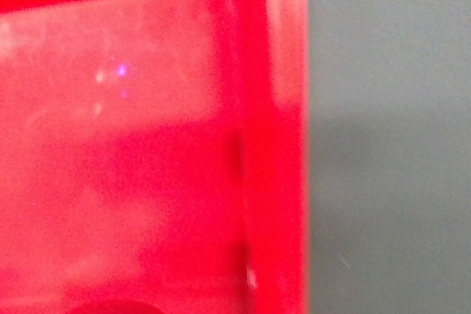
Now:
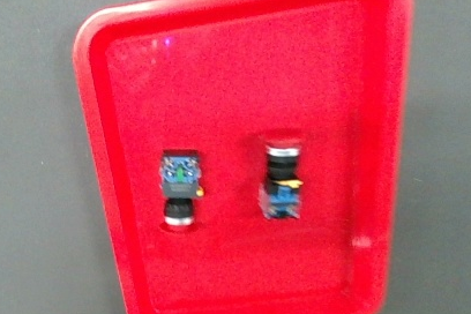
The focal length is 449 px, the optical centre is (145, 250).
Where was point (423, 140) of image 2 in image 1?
[345, 198]
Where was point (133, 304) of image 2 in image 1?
out of view
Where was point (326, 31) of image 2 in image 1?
[176, 31]
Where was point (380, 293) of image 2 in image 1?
out of view
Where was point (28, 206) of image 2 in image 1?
out of view
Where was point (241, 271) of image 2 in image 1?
out of view
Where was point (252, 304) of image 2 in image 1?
out of view
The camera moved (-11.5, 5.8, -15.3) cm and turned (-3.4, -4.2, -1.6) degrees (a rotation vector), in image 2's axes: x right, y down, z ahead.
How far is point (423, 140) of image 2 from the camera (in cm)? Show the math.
Same point in image 1: (345, 198)
Lens distortion: small
Without the rotation = (345, 198) rotated by (3.4, 4.2, 1.6) degrees = (390, 175)
Parallax in y = 175 - 140 = 35 px
Pixels from centre = 175 - 250 = -75 px
Depth = (focal length * move down - pixels from centre * move ahead) / parallax = (449 * 5.8 - (-75) * (-15.3)) / 35 = (2604.2 - 1147.5) / 35 = 1456.7 / 35 = 41.6 cm
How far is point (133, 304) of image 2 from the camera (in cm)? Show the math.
Same point in image 1: out of view, so can't triangulate
Depth by eye: about 47.1 cm
